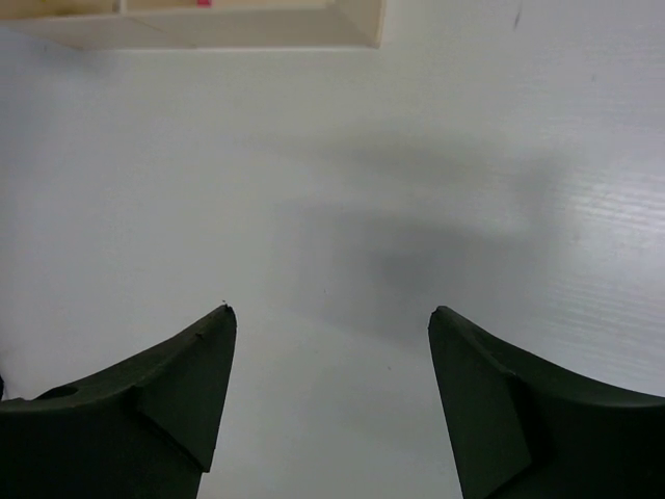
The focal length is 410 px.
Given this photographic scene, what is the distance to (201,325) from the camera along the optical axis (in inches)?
4.75

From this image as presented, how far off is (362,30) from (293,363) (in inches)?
10.01

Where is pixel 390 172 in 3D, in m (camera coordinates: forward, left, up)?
(0.289, -0.035, 0.058)

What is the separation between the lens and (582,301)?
0.812ft

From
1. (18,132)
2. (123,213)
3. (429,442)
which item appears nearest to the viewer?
(429,442)

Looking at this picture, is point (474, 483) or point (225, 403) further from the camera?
point (225, 403)

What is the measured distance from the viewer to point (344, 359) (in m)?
0.324

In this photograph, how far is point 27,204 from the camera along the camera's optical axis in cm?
47.9

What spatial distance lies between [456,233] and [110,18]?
0.950 ft

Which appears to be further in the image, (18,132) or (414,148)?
(18,132)

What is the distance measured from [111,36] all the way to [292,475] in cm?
41.0

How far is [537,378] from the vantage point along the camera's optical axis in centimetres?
8.0

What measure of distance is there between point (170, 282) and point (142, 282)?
3.9 centimetres

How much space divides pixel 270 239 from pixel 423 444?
0.651ft

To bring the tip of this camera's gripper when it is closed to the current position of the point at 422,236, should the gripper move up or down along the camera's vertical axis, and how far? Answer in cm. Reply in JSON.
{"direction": "up", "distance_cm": 3.4}

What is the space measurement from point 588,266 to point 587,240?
0.016 meters

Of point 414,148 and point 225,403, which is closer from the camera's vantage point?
point 414,148

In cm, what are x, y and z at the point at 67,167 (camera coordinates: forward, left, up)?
(43.9, 29.7, 9.4)

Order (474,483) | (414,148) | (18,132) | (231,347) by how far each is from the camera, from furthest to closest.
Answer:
(18,132) > (414,148) > (231,347) > (474,483)

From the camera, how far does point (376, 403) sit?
317 mm

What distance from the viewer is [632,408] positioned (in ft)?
0.162

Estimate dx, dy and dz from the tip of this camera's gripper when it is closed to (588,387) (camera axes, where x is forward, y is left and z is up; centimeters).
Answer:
(-7.3, -4.9, -0.3)

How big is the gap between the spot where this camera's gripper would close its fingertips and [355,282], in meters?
0.163

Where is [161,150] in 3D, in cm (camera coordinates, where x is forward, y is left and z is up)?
(37.8, 16.6, 9.7)

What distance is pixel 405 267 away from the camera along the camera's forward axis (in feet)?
0.960

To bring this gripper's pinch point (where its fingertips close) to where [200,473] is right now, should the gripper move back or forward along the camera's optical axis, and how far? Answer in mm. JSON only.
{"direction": "back", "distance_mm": 39}

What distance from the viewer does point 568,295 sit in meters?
0.251
